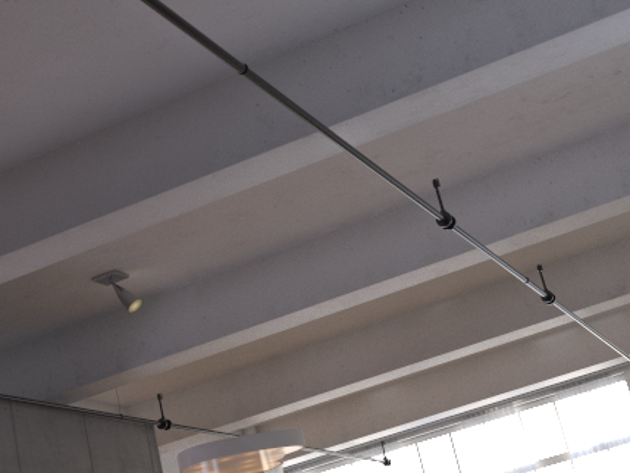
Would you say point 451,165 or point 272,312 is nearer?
point 451,165

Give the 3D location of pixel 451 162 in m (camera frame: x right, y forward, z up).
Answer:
(0.94, 8.99, 0.51)

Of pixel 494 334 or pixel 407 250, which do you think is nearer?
pixel 407 250

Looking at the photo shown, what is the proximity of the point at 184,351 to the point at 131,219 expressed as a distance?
118 inches

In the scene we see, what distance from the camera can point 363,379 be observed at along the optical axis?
12.5 metres

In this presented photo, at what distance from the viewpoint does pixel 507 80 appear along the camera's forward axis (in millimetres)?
6638

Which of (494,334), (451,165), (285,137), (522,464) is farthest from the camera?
(522,464)

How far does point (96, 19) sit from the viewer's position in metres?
6.11

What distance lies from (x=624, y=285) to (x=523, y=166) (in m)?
2.92

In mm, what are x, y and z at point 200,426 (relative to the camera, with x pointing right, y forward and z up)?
(-1145, 13079, -1900)

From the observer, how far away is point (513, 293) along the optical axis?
12.1 m

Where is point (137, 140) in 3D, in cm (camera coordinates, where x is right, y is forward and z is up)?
(-98, 712, 53)

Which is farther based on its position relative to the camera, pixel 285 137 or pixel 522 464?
pixel 522 464

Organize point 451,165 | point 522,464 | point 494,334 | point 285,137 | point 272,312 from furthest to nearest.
point 522,464 > point 494,334 > point 272,312 > point 451,165 > point 285,137

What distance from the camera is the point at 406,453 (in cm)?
1815

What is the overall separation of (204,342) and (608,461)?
28.4 feet

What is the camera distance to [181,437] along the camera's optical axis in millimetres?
13138

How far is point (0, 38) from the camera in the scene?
6074mm

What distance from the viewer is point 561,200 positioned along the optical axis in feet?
30.0

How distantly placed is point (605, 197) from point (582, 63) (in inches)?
54.8

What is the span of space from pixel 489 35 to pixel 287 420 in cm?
1001

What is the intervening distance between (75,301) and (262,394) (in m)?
3.40

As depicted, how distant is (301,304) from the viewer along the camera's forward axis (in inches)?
384
